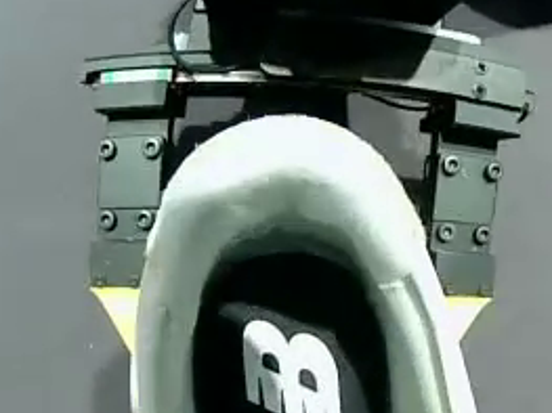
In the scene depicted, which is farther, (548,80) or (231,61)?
(548,80)

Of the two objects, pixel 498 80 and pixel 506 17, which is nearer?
pixel 498 80

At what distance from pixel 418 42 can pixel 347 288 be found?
0.250 ft

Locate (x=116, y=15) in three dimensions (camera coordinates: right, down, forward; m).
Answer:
(-0.100, -0.115, 0.235)

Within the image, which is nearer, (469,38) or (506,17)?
(469,38)

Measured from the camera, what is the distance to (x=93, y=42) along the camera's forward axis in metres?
0.227

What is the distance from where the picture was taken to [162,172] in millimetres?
129

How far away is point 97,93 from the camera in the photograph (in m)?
0.123

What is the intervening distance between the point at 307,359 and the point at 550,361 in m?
0.126

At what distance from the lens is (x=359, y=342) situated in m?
0.130

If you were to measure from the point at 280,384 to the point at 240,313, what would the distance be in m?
0.025

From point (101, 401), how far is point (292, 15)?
0.509 ft

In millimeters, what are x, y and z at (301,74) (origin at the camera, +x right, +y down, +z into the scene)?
(5, -35, 115)

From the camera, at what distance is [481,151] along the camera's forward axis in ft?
0.409

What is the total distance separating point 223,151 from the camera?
0.070 m

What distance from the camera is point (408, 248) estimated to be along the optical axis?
3.13 inches

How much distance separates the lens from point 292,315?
13.3 cm
